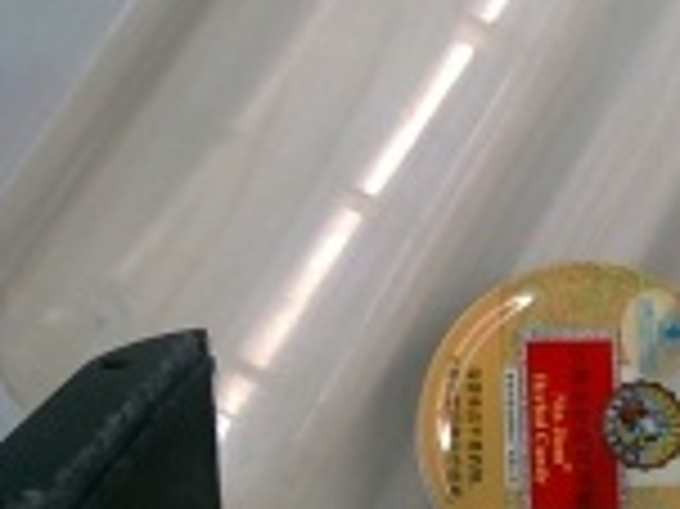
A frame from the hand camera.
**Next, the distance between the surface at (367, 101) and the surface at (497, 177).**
39 mm

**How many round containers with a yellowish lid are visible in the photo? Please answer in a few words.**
One round container.

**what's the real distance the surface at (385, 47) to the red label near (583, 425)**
114 mm

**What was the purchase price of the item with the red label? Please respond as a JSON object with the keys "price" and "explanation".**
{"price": null, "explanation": "The purchase price cannot be determined from the photo."}

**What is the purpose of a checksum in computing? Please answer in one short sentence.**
A checksum helps to detect errors in stored or transmitted data.

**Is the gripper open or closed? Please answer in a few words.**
Cannot be determined from this view.

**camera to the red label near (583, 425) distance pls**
193 mm

